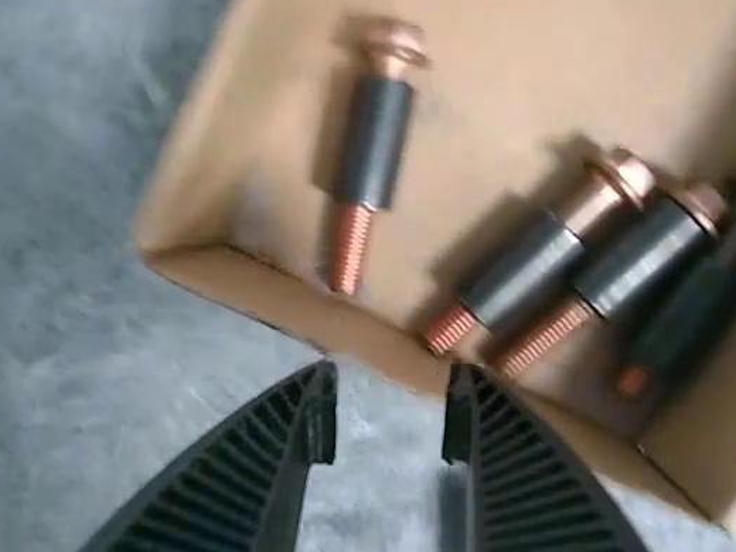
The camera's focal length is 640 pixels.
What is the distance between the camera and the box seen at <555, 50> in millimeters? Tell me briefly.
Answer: Seen from the camera, the box seen at <555, 50> lies at a depth of 180 millimetres.
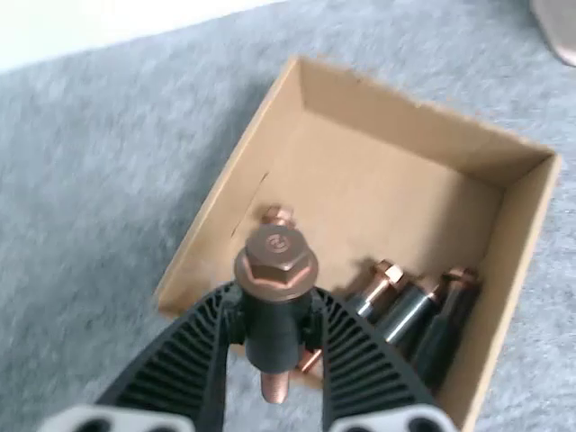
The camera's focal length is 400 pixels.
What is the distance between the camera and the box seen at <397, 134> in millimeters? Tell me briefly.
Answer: Seen from the camera, the box seen at <397, 134> lies at a depth of 255 millimetres.
